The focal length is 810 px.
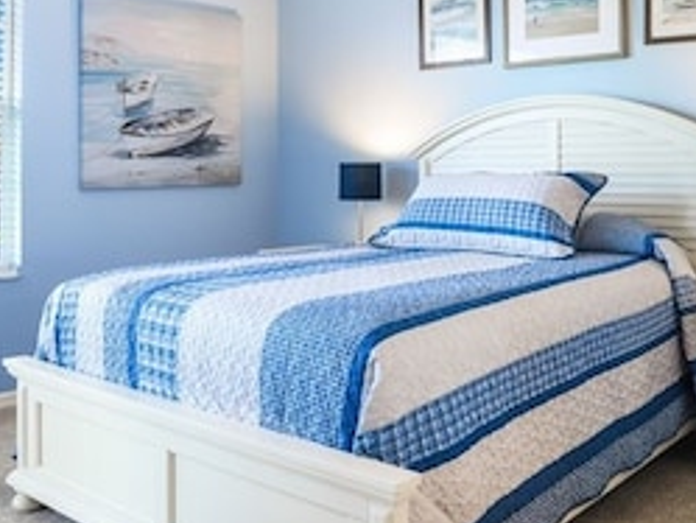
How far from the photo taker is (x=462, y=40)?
13.4 feet

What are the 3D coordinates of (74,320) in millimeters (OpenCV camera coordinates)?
(-837, 167, 2668)

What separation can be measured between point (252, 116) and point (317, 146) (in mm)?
439

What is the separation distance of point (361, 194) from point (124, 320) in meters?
2.00

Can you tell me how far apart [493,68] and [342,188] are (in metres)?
1.02

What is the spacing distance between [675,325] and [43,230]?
2.96 meters

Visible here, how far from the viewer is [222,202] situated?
4.80 meters

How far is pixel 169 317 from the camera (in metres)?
2.31

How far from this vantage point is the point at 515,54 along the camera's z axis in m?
3.85

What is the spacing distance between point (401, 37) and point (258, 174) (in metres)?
1.25

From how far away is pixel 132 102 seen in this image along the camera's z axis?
170 inches

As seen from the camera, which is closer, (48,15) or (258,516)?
(258,516)

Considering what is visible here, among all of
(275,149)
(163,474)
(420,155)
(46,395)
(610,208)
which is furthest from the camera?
(275,149)

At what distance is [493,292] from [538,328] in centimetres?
16

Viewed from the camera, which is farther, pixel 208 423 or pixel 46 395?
pixel 46 395

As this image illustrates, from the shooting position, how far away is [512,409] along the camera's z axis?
2.07 meters

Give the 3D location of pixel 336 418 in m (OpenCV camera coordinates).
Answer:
(-0.01, 0.34, 1.85)

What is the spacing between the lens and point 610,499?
9.05 ft

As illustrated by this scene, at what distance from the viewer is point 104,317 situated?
8.30ft

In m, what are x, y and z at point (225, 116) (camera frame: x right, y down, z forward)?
(-0.69, -0.86, 4.73)

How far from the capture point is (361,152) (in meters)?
4.64

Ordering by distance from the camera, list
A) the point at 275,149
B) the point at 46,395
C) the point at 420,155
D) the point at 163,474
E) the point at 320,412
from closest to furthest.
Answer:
1. the point at 320,412
2. the point at 163,474
3. the point at 46,395
4. the point at 420,155
5. the point at 275,149

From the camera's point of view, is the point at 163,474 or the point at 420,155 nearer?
the point at 163,474
